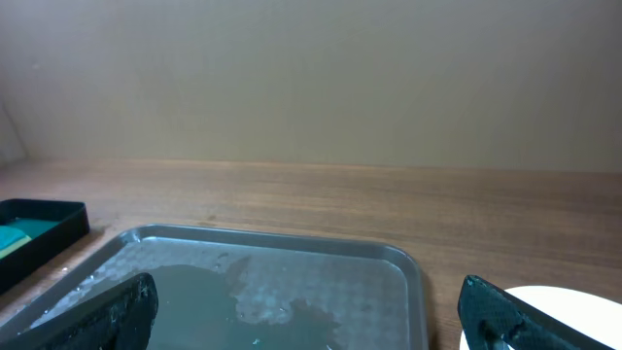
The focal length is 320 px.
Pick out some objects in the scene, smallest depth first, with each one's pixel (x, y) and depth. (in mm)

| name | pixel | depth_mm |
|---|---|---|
| white plate | [600, 319] | 259 |
| gray metal tray | [218, 289] | 349 |
| black box | [52, 227] | 429 |

